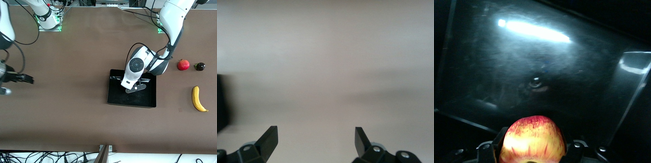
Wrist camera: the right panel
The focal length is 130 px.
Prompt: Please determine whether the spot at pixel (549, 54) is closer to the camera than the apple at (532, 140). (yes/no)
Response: No

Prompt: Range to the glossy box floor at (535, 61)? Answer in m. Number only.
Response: 0.197

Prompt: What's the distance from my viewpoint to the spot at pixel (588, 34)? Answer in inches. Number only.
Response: 7.4

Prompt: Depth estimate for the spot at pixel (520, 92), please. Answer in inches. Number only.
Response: 8.1

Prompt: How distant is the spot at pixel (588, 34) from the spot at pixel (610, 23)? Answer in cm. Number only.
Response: 3.1

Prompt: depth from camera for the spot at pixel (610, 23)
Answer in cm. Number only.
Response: 17.9

